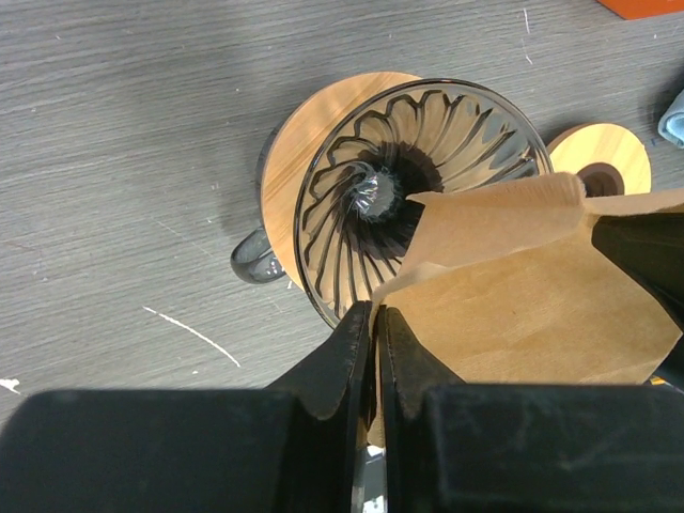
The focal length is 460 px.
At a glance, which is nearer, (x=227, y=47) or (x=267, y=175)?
(x=267, y=175)

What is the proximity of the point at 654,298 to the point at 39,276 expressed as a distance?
33.1cm

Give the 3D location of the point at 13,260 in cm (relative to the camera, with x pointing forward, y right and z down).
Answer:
(29.4, -19.8, 0.2)

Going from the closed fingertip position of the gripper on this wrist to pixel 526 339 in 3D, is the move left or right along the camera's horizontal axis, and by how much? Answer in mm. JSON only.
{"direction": "right", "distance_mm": 55}

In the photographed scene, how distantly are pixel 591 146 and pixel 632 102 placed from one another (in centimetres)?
7.4

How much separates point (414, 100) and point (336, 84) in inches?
2.09

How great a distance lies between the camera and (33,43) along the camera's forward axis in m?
0.265

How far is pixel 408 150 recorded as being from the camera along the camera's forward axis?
211mm

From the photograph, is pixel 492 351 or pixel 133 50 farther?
pixel 133 50

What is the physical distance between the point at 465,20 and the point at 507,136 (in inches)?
7.05

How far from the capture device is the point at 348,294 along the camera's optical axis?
0.674 feet

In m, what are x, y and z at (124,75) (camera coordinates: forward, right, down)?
(0.279, -0.126, -0.106)

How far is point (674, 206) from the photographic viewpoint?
0.118m

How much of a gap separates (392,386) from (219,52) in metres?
0.266

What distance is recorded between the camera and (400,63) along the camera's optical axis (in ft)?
1.024

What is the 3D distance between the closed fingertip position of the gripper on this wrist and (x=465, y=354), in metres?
0.039

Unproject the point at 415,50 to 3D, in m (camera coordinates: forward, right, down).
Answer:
(0.312, 0.051, -0.141)

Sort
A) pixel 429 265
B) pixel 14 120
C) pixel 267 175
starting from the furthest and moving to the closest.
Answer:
pixel 14 120 → pixel 267 175 → pixel 429 265

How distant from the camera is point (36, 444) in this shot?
33 mm

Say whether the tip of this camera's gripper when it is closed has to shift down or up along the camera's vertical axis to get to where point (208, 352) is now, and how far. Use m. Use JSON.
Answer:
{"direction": "down", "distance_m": 0.050}

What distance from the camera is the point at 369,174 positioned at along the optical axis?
0.229 meters

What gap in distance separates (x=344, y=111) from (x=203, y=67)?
0.411ft

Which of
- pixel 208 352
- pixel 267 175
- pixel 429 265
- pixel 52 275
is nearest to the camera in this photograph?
pixel 429 265

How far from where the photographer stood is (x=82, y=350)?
32.0cm

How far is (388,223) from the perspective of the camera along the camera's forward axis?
0.787 ft

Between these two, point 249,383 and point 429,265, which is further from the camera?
point 249,383

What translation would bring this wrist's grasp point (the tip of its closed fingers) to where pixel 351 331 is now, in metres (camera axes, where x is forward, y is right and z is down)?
(-0.037, -0.007, -0.001)
